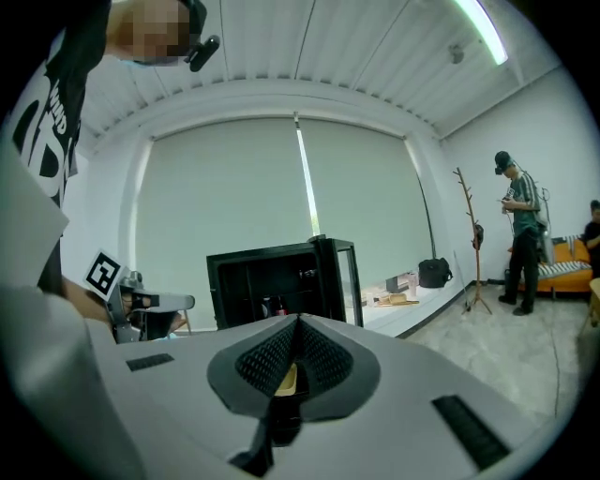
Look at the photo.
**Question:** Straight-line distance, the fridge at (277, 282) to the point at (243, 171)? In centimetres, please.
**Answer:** approx 104.2 centimetres

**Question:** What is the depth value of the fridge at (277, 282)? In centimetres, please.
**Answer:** Its depth is about 72.6 centimetres.

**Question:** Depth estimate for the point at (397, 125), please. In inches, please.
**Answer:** About 58.1 inches from the camera.

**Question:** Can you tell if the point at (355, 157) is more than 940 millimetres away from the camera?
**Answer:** Yep.

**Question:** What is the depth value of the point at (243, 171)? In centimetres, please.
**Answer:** The depth is 115.4 centimetres.

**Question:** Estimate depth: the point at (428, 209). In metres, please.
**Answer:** The point at (428, 209) sits about 1.608 metres away.

